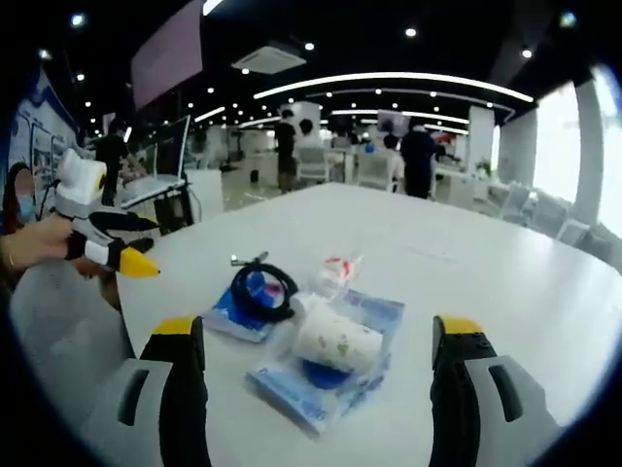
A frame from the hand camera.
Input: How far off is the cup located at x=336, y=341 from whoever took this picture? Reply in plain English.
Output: The cup located at x=336, y=341 lies at roughly 17.7 cm from the camera.
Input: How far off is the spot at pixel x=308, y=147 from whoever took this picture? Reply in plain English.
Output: The spot at pixel x=308, y=147 lies at roughly 278.7 cm from the camera.
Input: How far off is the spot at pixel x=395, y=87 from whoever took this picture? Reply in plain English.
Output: The spot at pixel x=395, y=87 lies at roughly 391.8 cm from the camera.
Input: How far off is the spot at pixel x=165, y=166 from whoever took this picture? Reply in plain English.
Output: The spot at pixel x=165, y=166 lies at roughly 65.8 cm from the camera.
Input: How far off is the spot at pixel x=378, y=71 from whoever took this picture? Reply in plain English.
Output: The spot at pixel x=378, y=71 lies at roughly 298.9 cm from the camera.
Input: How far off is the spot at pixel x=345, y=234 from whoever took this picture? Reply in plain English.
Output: The spot at pixel x=345, y=234 lies at roughly 56.2 cm from the camera.
